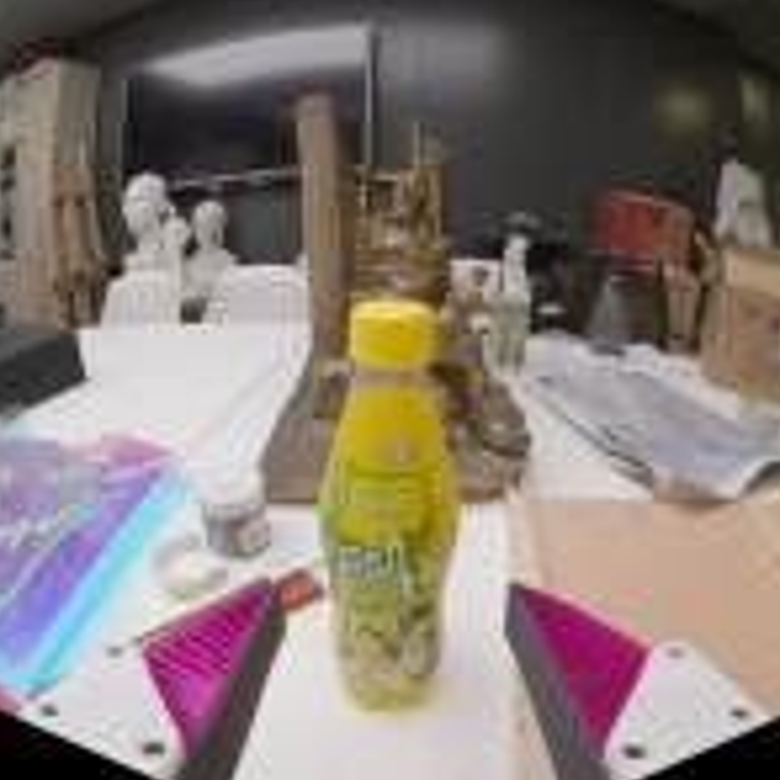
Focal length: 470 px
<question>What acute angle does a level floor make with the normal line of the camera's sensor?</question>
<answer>Approximately 22°.</answer>
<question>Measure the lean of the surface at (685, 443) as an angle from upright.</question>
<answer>Approximately 84°.</answer>
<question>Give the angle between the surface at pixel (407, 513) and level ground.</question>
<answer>Approximately 73°.</answer>
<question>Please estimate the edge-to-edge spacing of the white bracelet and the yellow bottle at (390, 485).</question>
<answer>Approximately 13.5 cm.</answer>
